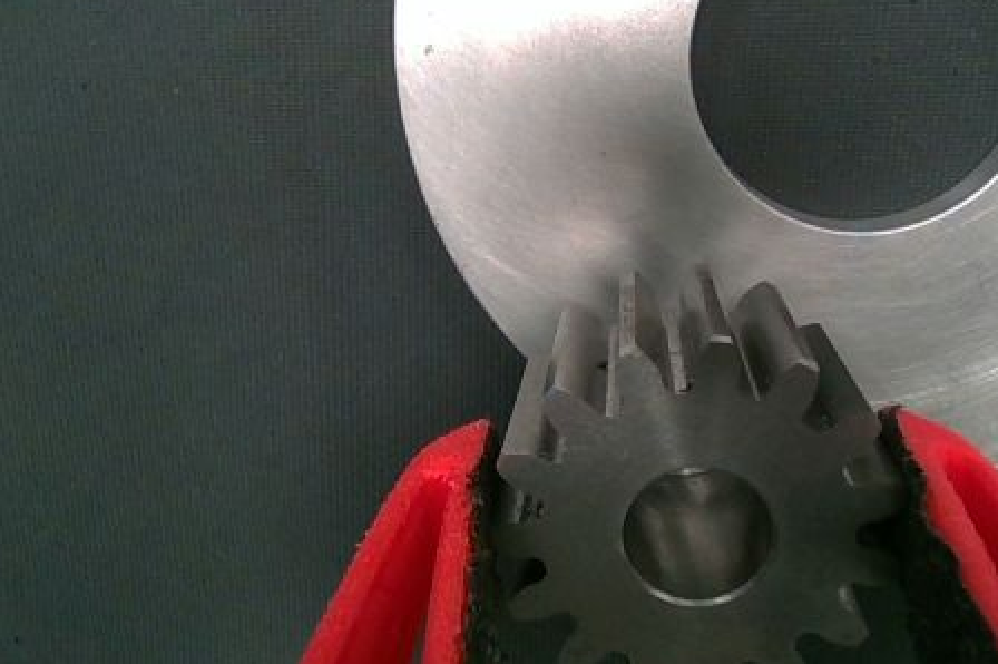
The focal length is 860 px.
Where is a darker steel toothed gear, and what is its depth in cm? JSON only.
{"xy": [691, 462], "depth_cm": 8.3}
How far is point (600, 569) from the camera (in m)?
0.086
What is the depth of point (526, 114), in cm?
12.9
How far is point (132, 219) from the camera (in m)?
0.143
